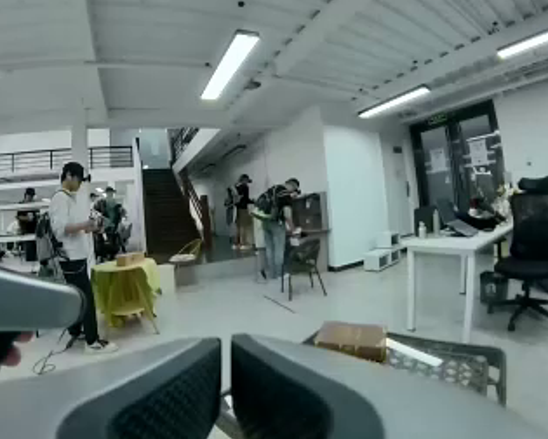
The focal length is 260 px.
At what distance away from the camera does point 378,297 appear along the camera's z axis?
2959 mm

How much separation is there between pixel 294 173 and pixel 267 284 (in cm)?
215.3

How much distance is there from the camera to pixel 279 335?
2.22 meters

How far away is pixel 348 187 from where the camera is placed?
4.38 metres

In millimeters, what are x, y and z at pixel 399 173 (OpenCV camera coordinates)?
(2504, -887, 5065)

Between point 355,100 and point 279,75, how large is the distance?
6.756 ft

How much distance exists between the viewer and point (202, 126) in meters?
4.12

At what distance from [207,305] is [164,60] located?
2899 mm

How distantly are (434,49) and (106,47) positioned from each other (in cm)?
383.5

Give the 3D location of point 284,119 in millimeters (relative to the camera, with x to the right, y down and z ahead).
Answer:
(236, -1916, 4869)

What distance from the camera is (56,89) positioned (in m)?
2.35

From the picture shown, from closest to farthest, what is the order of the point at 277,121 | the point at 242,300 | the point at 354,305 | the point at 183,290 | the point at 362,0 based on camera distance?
the point at 362,0 < the point at 354,305 < the point at 242,300 < the point at 183,290 < the point at 277,121

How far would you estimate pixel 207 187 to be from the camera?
19.096ft

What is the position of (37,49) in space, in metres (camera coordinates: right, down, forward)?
(-2.206, -1.647, 1.591)

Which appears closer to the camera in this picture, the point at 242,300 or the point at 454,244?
the point at 454,244

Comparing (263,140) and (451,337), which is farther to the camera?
(263,140)

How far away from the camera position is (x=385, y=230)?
4761mm

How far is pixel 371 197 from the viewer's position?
462.9 cm

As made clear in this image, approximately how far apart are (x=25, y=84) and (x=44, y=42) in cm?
93.7

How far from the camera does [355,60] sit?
3018 mm

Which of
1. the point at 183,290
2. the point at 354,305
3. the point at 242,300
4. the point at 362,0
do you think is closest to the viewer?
the point at 362,0

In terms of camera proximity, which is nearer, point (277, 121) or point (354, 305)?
point (354, 305)

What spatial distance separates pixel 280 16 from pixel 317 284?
3.21 m
